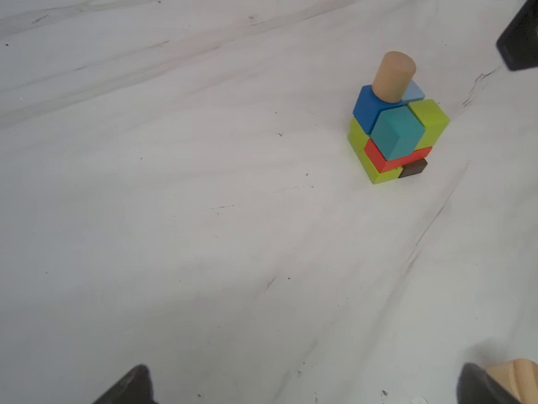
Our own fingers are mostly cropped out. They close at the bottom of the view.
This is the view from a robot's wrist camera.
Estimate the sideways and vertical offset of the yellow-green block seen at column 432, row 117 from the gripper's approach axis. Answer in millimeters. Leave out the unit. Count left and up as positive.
[-118, 27]
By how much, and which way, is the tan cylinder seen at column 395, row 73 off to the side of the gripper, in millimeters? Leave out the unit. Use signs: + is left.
-77
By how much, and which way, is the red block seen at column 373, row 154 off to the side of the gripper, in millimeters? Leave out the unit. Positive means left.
-68
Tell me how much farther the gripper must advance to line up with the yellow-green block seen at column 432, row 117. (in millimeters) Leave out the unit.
223
